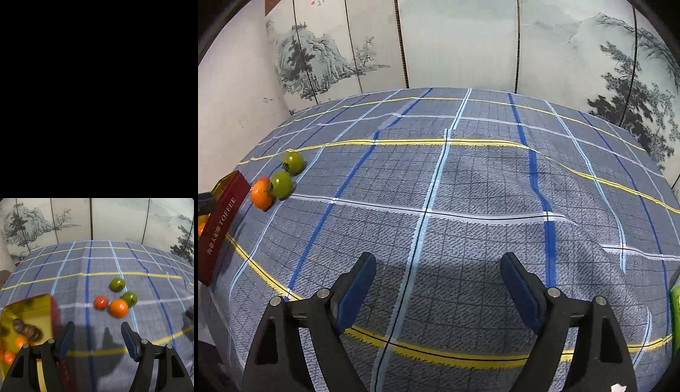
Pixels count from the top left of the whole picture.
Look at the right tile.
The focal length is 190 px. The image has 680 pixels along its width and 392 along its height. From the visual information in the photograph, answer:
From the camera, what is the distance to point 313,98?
107.4 centimetres

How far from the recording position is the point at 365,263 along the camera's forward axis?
0.095 metres

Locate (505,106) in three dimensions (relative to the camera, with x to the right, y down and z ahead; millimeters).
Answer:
(140, -203, 327)

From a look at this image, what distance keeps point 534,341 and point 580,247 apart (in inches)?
2.94

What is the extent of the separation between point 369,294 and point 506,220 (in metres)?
0.121

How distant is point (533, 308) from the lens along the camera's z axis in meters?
0.062

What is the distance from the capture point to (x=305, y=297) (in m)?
0.109

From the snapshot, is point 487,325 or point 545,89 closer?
point 487,325

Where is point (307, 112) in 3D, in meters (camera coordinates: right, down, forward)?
(-0.476, -0.334, 0.491)

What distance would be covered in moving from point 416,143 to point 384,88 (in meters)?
0.881

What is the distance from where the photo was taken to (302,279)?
11.9 cm

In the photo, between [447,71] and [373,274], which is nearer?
[373,274]

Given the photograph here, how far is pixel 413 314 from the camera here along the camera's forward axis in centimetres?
10.5

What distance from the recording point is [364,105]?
403 mm

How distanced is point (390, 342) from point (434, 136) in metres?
0.222

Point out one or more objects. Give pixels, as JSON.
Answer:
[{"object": "orange fruit", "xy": [261, 193]}]

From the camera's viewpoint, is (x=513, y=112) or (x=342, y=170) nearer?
(x=342, y=170)

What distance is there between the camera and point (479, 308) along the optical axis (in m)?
0.104
